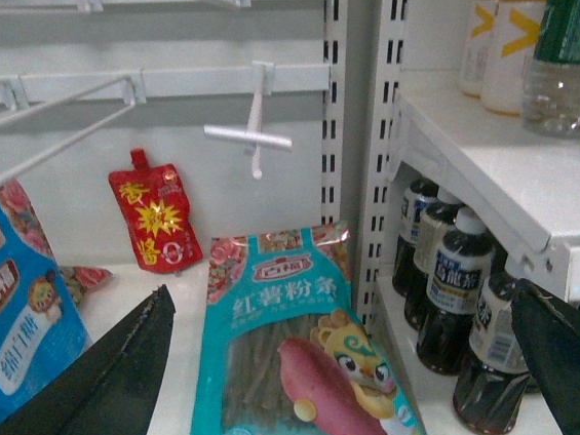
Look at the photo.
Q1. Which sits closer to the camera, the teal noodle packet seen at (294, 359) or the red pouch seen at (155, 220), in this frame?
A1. The teal noodle packet.

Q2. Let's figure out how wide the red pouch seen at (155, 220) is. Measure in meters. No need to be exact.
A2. 0.09 meters.

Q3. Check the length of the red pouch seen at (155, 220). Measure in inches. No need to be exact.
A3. 7 inches.

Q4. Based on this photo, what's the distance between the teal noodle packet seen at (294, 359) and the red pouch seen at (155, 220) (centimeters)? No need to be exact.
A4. 29 centimeters.

